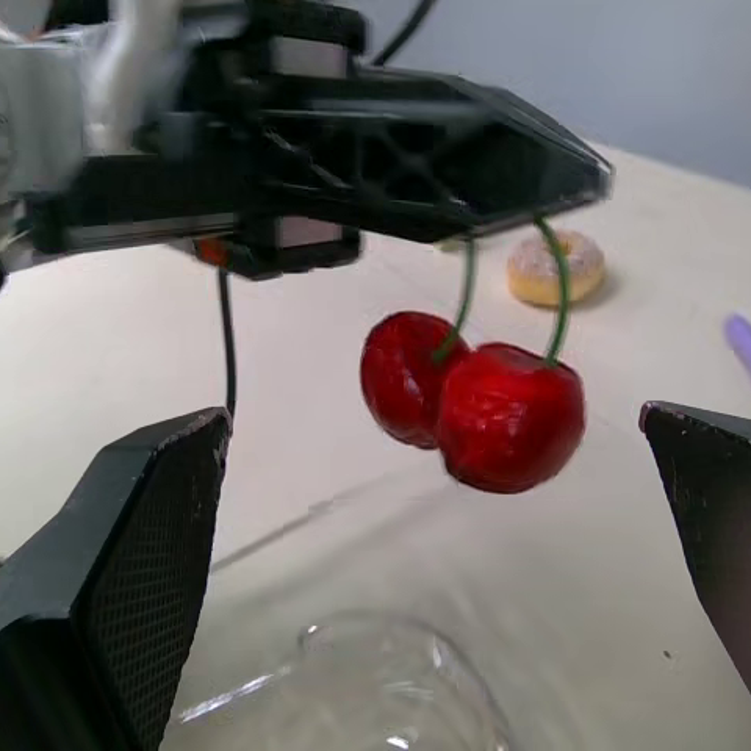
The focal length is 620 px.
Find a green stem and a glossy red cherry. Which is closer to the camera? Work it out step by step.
Green stem: at (448, 344), depth ≈ 12.9 cm
Glossy red cherry: at (510, 429), depth ≈ 9.9 cm
Comparison: 9.9 < 12.9
Closer to the camera: glossy red cherry
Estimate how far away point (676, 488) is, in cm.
9.0
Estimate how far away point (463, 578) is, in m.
0.301
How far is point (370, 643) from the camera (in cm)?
28.0
